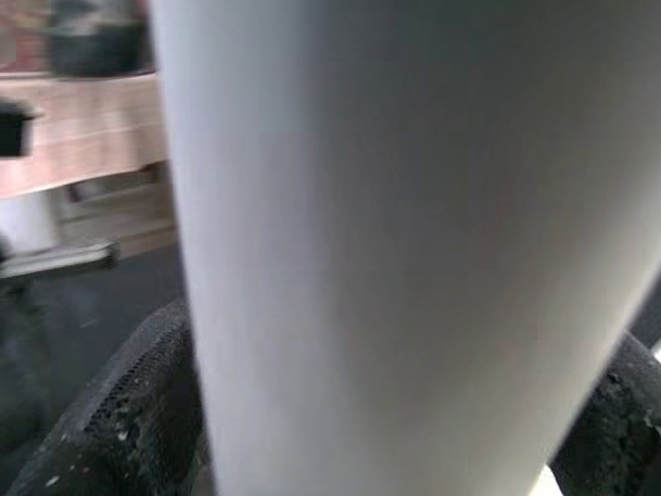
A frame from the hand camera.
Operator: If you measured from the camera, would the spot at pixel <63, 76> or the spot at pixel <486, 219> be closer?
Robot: the spot at pixel <486, 219>
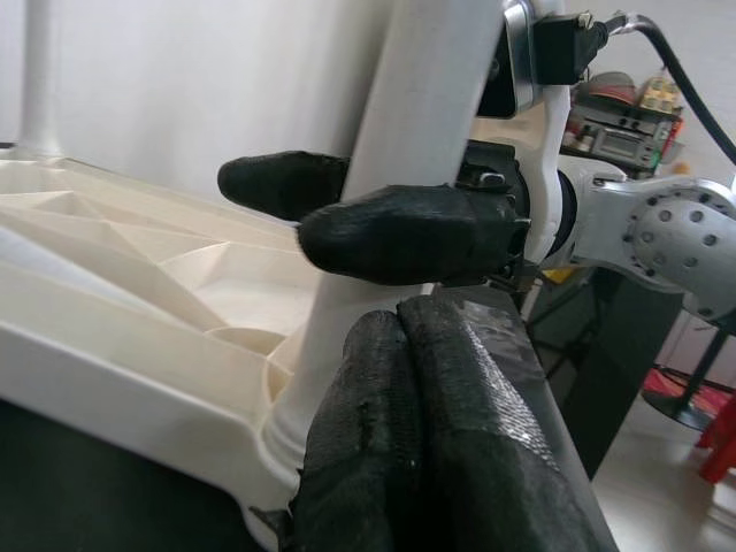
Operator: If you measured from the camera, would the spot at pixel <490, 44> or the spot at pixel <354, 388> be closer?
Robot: the spot at pixel <354, 388>
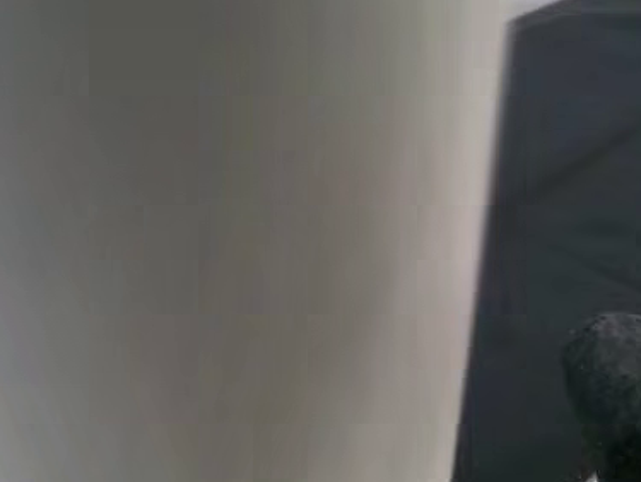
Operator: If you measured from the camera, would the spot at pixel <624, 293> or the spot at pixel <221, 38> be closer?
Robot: the spot at pixel <221, 38>
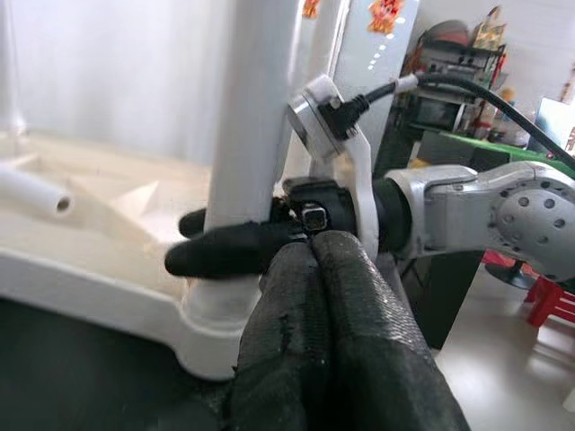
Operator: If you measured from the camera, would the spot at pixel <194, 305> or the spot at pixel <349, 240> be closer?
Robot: the spot at pixel <349, 240>
